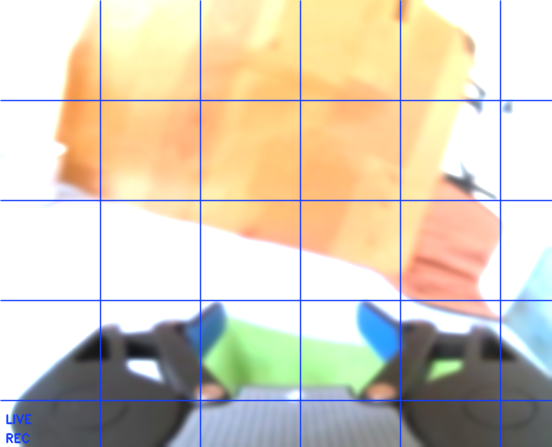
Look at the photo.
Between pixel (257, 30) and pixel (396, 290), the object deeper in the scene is pixel (396, 290).
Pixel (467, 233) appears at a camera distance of 24.1 in.
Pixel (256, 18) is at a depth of 16.5 in.
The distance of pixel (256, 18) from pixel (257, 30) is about 0.9 in.
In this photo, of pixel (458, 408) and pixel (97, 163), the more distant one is pixel (97, 163).
